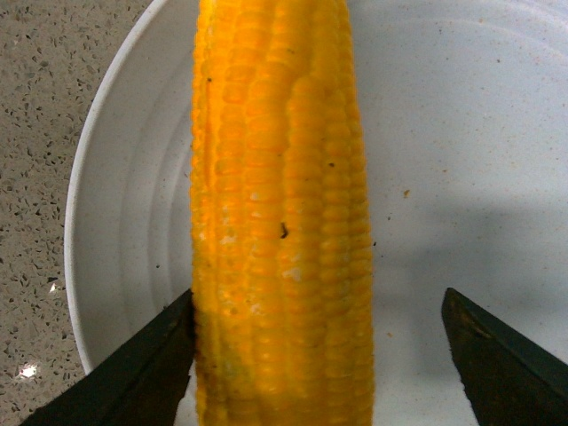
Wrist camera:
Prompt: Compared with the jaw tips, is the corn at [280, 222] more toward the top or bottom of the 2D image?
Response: top

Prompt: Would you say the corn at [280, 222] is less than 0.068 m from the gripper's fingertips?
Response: yes

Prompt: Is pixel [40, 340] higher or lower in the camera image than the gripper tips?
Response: lower

